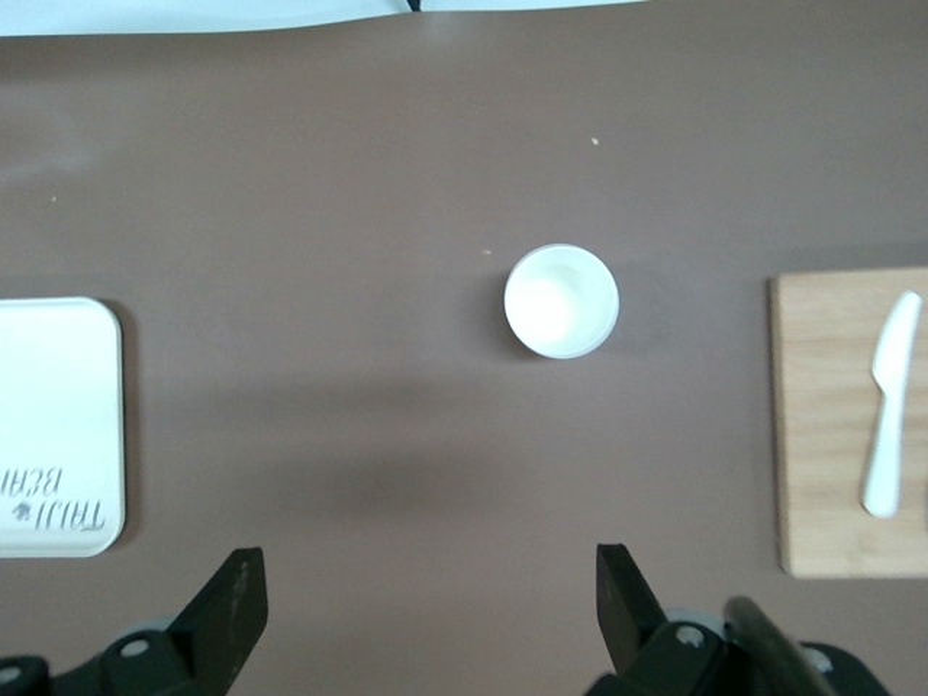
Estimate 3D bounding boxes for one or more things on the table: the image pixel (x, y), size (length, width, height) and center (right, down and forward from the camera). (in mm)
1. white cup: [561, 300]; [82, 78, 60]; [72, -33, 431] mm

